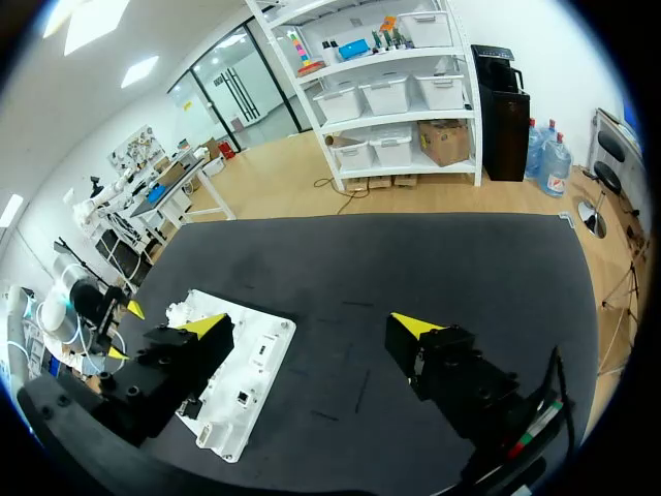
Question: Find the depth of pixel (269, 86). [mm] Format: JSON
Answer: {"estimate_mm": 2527}

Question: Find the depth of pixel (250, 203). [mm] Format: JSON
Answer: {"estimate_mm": 2142}

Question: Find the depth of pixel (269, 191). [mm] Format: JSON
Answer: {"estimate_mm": 2140}

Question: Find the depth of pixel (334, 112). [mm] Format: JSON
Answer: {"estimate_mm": 1267}

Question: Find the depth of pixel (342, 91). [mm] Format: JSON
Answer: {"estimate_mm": 1130}

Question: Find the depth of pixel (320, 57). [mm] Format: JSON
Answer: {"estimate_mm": 1041}

